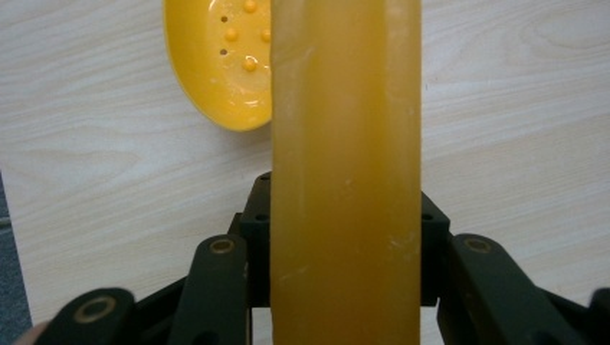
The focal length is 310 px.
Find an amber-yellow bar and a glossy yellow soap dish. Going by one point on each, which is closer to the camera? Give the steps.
Amber-yellow bar: pixel (346, 45), depth ≈ 6.3 cm
Glossy yellow soap dish: pixel (216, 29), depth ≈ 18.2 cm
Depths: 6.3 < 18.2
Closer: amber-yellow bar
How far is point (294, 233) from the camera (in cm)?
6.7
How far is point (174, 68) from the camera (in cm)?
15.2
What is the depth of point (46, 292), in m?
0.193
